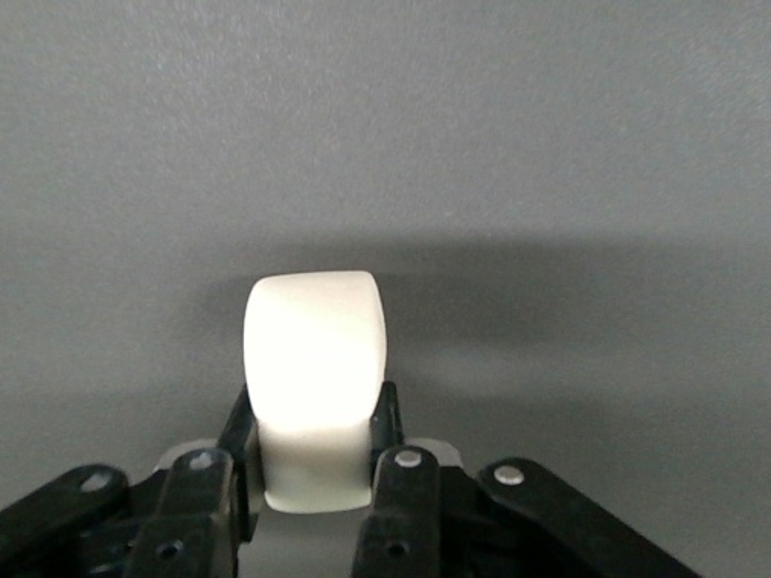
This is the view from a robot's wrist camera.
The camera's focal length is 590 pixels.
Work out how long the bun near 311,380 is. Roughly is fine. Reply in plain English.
Roughly 59 millimetres.

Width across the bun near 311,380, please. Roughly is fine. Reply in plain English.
roughly 31 millimetres

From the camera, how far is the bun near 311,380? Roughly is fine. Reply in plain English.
I'd say 139 millimetres.

